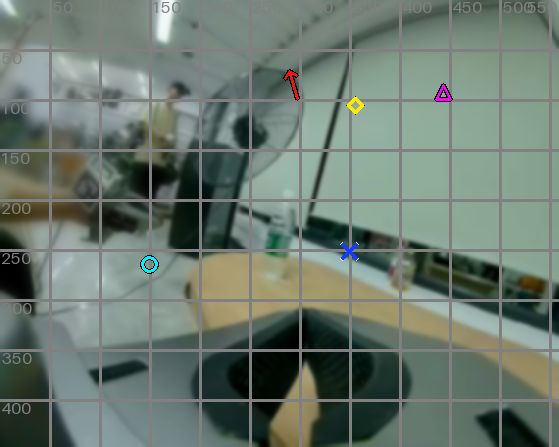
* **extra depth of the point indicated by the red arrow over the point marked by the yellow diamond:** 3.1 feet
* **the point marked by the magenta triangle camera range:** 2.2 feet
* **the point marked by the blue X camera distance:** 4.0 feet
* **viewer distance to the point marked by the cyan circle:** 4.1 feet
